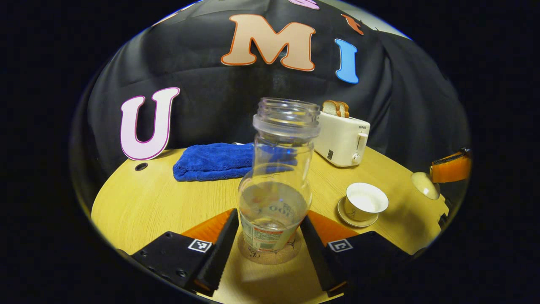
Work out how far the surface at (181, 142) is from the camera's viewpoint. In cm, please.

About 43.7 cm.

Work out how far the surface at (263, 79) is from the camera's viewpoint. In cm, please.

About 40.3 cm.

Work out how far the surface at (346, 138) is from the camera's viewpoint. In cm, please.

About 33.3 cm.

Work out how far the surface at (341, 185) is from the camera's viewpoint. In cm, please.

About 29.6 cm.

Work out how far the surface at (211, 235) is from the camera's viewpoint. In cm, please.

About 8.6 cm.

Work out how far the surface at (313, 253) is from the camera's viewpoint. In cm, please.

About 8.0 cm.

